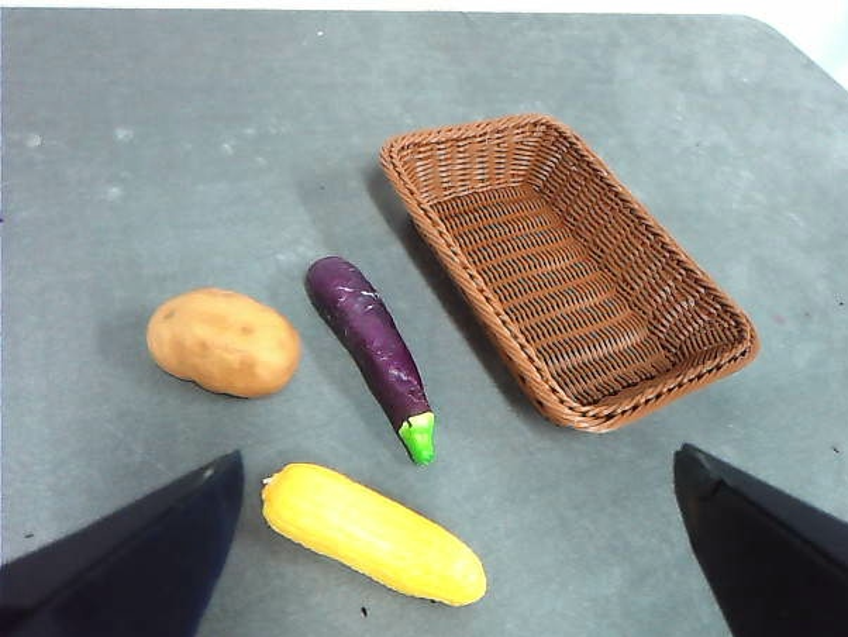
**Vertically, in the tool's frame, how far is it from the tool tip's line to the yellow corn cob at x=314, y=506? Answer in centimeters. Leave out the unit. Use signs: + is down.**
13.3

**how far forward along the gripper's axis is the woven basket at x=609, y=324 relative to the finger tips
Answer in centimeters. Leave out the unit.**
38.6

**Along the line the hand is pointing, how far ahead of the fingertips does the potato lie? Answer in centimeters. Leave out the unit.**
24.1

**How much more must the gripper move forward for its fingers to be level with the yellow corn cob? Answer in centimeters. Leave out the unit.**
17.6

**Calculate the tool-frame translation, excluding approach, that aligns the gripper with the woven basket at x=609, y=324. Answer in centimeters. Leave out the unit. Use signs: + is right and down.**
(12.2, 10.3)

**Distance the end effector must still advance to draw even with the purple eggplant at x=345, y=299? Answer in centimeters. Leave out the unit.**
31.0

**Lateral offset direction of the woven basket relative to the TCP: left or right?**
right

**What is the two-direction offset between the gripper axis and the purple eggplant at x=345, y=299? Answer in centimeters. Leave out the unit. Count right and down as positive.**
(-8.0, 5.7)

